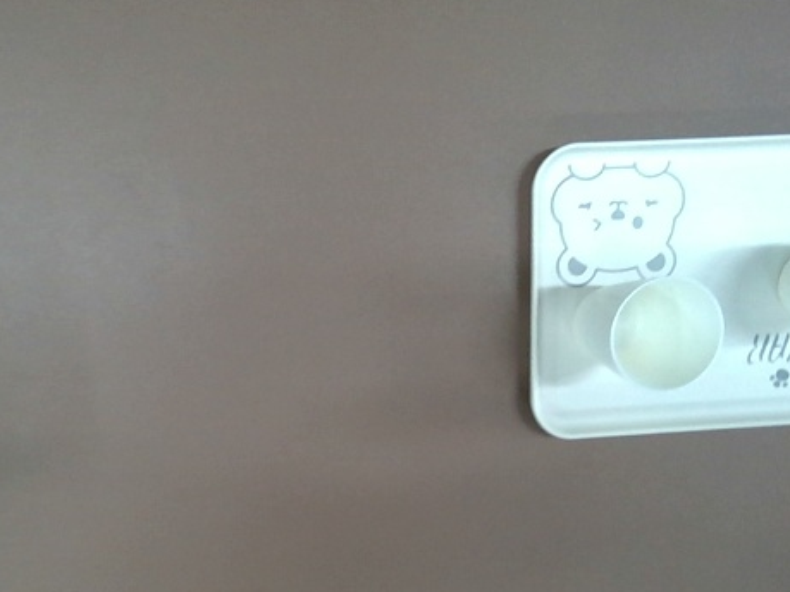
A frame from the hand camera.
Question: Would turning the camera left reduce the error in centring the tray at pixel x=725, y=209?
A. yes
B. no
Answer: B.

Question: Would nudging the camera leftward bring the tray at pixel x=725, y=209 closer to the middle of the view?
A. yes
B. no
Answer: B.

